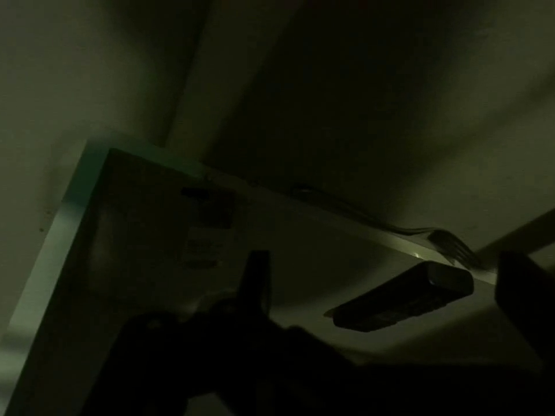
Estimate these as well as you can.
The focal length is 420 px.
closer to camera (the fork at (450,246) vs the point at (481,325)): the fork at (450,246)
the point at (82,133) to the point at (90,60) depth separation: 59 mm
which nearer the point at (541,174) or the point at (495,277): the point at (541,174)
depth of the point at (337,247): 370 mm
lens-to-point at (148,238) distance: 392 mm
